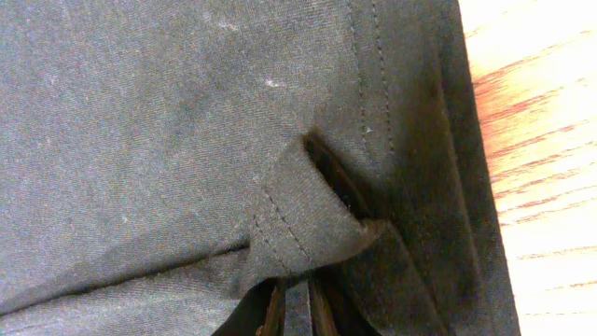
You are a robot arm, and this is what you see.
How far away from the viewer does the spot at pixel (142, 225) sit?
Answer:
4.1 inches
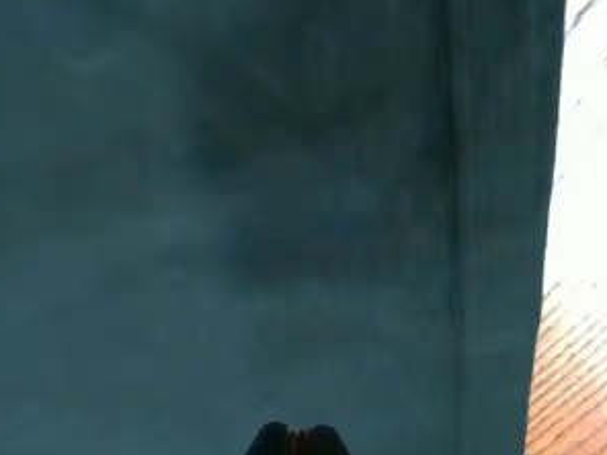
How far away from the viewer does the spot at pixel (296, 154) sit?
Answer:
6.0 inches
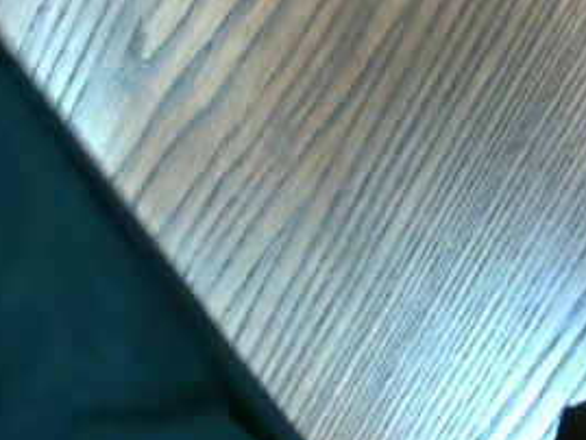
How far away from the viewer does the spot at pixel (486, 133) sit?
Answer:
9.0 inches
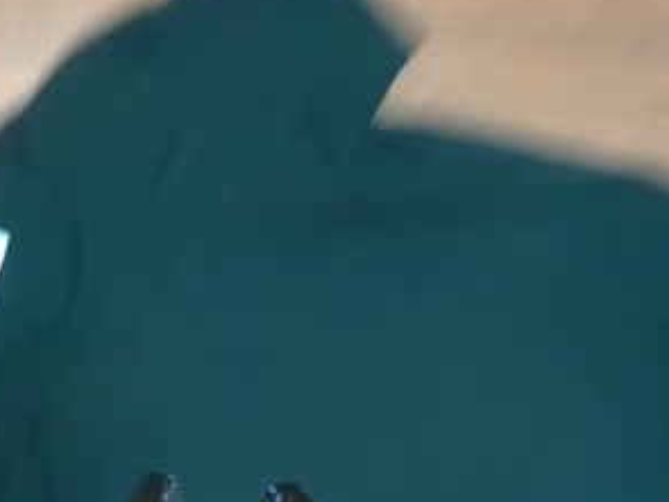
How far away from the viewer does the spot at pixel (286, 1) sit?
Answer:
23.7 inches
